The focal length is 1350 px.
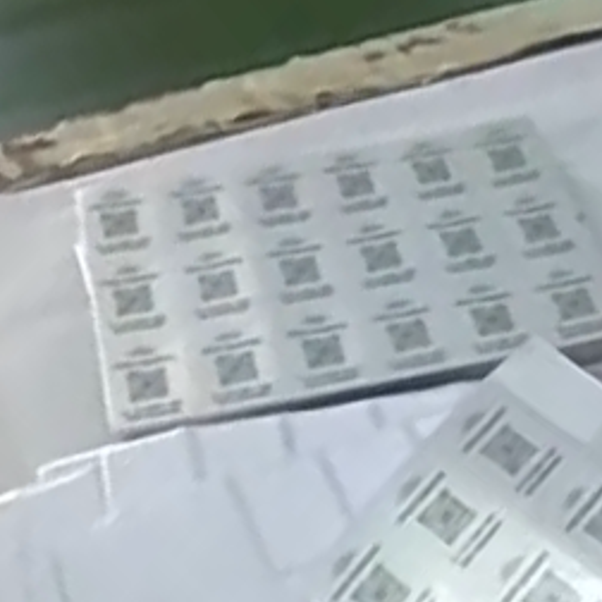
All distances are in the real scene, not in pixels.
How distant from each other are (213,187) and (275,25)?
15.63 inches

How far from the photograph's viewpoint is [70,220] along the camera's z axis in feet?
1.88

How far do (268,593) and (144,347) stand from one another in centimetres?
11.7

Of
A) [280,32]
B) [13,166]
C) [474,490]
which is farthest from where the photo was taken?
[280,32]

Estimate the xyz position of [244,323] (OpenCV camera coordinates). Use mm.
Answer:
(-22, 9, 528)

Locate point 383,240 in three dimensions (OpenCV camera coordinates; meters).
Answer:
(0.034, -0.025, 0.556)

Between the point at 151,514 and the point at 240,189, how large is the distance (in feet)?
0.53

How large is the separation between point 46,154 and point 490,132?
0.20 meters

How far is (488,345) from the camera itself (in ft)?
1.71

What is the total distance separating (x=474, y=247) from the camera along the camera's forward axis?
55.1cm

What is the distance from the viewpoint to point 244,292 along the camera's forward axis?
539 millimetres

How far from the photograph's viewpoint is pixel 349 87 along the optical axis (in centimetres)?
63.8

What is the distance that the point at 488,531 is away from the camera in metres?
0.45

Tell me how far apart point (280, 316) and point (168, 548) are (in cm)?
10.8

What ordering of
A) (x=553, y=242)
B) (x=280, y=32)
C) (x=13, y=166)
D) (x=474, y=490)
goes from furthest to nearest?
(x=280, y=32) > (x=13, y=166) > (x=553, y=242) > (x=474, y=490)

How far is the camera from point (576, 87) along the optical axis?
2.140 feet

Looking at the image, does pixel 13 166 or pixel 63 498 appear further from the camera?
pixel 13 166

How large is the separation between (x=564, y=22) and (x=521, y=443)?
0.919 feet

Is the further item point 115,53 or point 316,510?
point 115,53

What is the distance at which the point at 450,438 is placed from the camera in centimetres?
46.9

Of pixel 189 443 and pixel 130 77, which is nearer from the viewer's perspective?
pixel 189 443

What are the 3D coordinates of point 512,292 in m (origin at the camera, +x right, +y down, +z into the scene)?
(0.084, -0.003, 0.537)

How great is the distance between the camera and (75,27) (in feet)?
3.21
